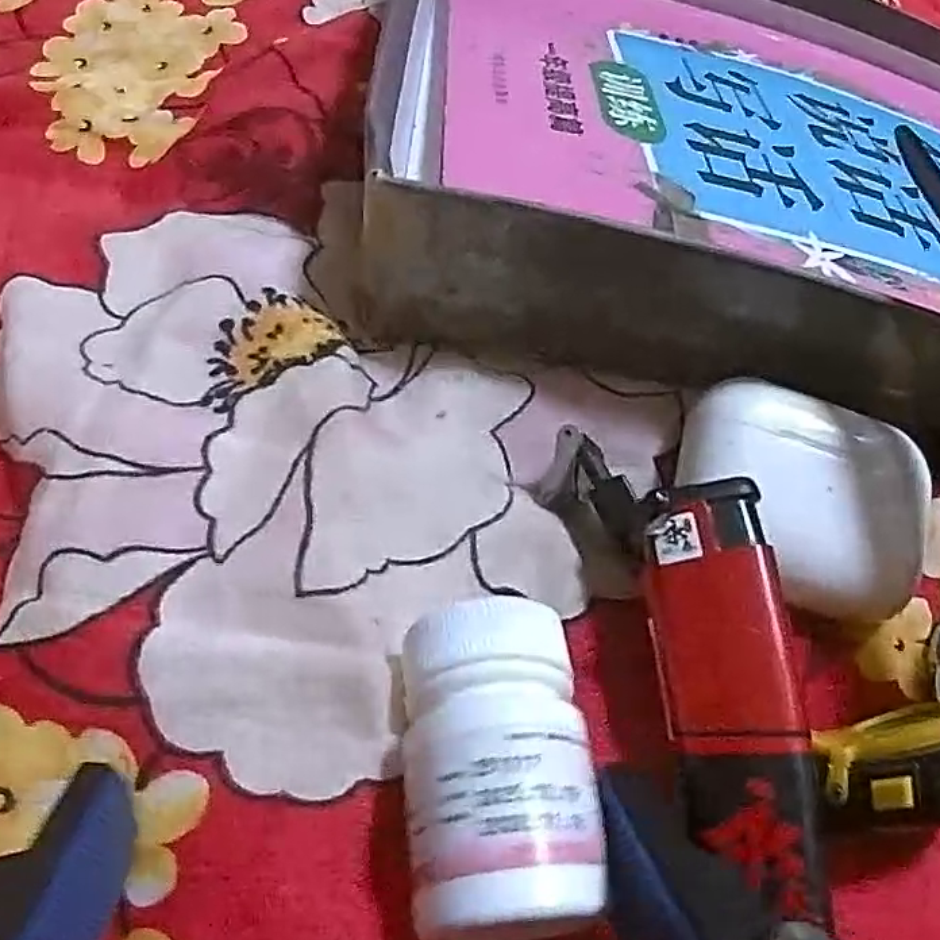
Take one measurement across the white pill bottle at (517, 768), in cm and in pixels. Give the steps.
Actual size ~ 2.6 cm
Edge pixels: (401, 778), (591, 763)
Size in the image = sqrt((591 - 401)**2 + (778 - 763)**2) = 191 px
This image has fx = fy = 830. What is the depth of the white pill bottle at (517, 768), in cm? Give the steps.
Distance from the camera = focal length * actual size / size in the image = 830 * 2.6 / 191 = 11.3 cm
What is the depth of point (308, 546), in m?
0.13
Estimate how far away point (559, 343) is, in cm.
16.1
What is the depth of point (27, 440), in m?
0.14
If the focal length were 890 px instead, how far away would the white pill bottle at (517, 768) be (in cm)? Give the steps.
Distance from the camera = focal length * actual size / size in the image = 890 * 2.6 / 191 = 12.1 cm
